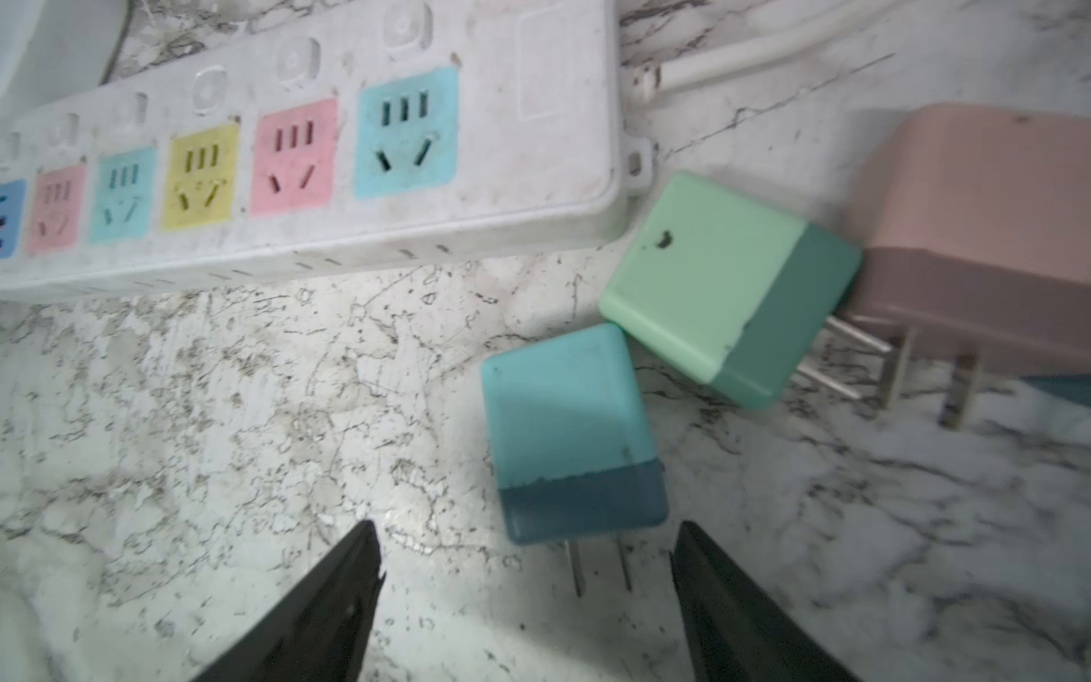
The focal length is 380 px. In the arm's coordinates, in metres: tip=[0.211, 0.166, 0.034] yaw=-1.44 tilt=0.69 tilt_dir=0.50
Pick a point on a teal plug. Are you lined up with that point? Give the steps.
Teal plug: pixel (572, 430)
Spot straight below the gripper: (534, 548)
Offset right in the picture ≈ 0.010 m
Offset up in the picture ≈ 0.027 m
Picture right, in the arm's axes = (cos(yaw), sin(yaw)) = (cos(-1.44), sin(-1.44)) = (0.130, -0.991)
Picture up, in the arm's axes = (-sin(yaw), cos(yaw)) = (0.991, 0.130)
Move = offset right × picture right + offset up × picture up = 0.010 × (0.130, -0.991) + 0.027 × (0.991, 0.130) = (0.028, -0.006) m
Target = tip + move = (0.211, 0.166) + (0.028, -0.006) = (0.239, 0.160) m
Distance to move = √(0.028² + (-0.006)²) = 0.029 m
Lined up (within 0.02 m)? 0.029 ≥ 0.02, so no
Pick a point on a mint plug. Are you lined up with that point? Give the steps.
Mint plug: pixel (720, 282)
Spot straight below the gripper: (534, 548)
Offset right in the picture ≈ 0.046 m
Offset up in the picture ≈ 0.059 m
Picture right, in the arm's axes = (cos(yaw), sin(yaw)) = (cos(-1.44), sin(-1.44)) = (0.130, -0.991)
Picture up, in the arm's axes = (-sin(yaw), cos(yaw)) = (0.991, 0.130)
Move = offset right × picture right + offset up × picture up = 0.046 × (0.130, -0.991) + 0.059 × (0.991, 0.130) = (0.064, -0.038) m
Target = tip + move = (0.211, 0.166) + (0.064, -0.038) = (0.275, 0.128) m
Distance to move = √(0.064² + (-0.038)²) = 0.074 m
Lined up (within 0.02 m)? 0.074 ≥ 0.02, so no
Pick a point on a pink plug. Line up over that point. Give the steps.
Pink plug: pixel (973, 237)
Spot straight below the gripper: (534, 548)
Offset right in the picture ≈ 0.095 m
Offset up in the picture ≈ 0.066 m
Picture right, in the arm's axes = (cos(yaw), sin(yaw)) = (cos(-1.44), sin(-1.44)) = (0.130, -0.991)
Picture up, in the arm's axes = (-sin(yaw), cos(yaw)) = (0.991, 0.130)
Move = offset right × picture right + offset up × picture up = 0.095 × (0.130, -0.991) + 0.066 × (0.991, 0.130) = (0.078, -0.086) m
Target = tip + move = (0.211, 0.166) + (0.078, -0.086) = (0.289, 0.080) m
Distance to move = √(0.078² + (-0.086)²) = 0.116 m
Lined up already (within 0.02 m)? 0.116 ≥ 0.02, so no
